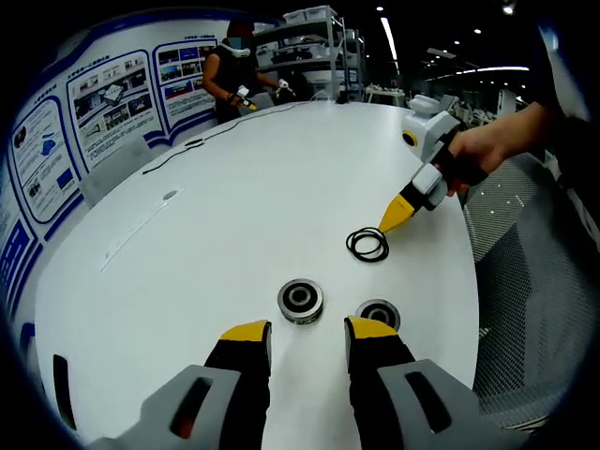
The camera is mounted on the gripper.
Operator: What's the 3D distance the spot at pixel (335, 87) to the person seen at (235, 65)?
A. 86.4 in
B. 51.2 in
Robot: B.
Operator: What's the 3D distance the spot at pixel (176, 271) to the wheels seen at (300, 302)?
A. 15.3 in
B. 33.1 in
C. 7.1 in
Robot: C.
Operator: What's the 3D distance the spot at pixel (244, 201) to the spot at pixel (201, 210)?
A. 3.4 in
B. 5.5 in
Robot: A.
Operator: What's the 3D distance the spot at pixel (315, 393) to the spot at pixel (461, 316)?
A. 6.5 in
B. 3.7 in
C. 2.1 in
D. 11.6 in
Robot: A.
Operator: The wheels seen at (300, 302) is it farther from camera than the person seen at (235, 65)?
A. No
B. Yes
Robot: A.
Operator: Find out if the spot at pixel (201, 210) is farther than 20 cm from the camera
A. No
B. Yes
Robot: B.
